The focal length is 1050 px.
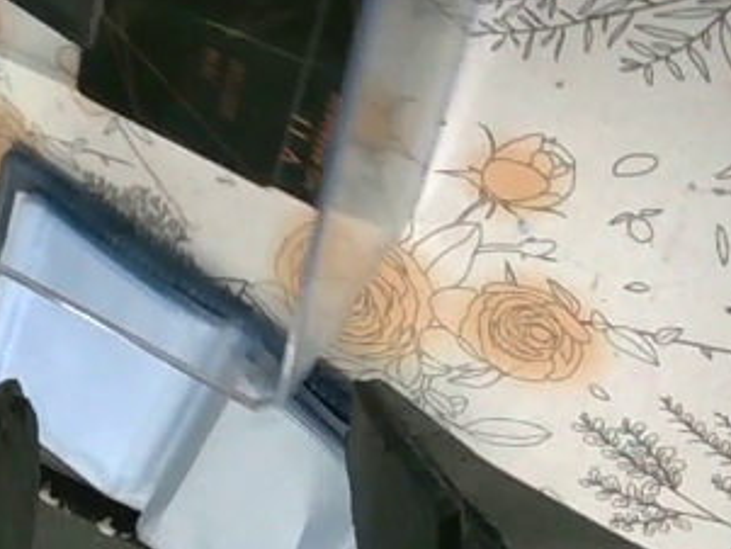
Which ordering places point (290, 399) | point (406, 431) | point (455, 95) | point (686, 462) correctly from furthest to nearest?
point (290, 399) → point (686, 462) → point (455, 95) → point (406, 431)

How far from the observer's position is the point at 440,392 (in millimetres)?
258

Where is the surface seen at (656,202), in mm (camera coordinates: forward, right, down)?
(208, 53, -13)

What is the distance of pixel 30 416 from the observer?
13.6cm

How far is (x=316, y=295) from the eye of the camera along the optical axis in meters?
0.249

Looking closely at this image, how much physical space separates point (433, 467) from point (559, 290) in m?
0.124

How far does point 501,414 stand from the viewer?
25.4 centimetres

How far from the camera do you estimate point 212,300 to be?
0.273m

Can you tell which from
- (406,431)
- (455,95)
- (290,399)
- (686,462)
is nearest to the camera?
(406,431)

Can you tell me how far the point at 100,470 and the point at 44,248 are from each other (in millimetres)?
81

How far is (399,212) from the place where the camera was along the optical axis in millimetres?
233

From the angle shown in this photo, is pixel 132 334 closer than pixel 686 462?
No

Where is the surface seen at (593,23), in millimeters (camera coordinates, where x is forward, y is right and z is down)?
(193, 39, -44)

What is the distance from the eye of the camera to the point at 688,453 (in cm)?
23.8

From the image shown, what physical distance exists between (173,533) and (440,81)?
17.3cm

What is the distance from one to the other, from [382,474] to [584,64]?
102 mm

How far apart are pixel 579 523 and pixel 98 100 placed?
18.4 centimetres

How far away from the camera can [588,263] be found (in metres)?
0.221

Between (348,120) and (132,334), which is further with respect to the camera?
(132,334)

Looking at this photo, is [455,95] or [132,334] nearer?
[455,95]

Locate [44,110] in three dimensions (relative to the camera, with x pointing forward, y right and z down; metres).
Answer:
(0.259, -0.082, -0.042)

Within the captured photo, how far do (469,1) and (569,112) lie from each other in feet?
0.092

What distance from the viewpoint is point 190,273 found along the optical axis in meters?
0.271
